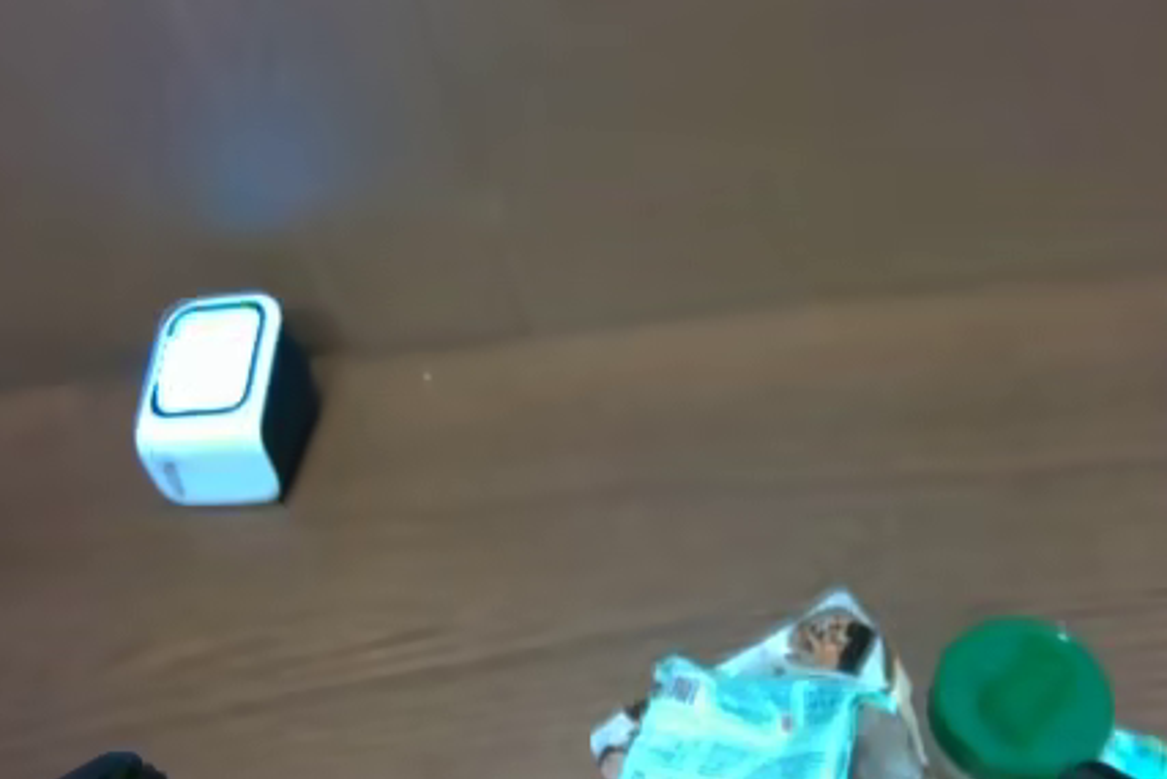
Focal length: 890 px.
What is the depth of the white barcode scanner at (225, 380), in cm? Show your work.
Actual span ≈ 14.1 cm
Edges: (225, 296), (225, 504)
Span in the image = 504 - 296 = 208 px
Distance from the camera = focal length · actual span / span in the image = 890 · 14.1 / 208 = 60.3 cm
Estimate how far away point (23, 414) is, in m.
0.716
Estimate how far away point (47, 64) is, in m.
0.533
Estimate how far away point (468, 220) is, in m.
0.596
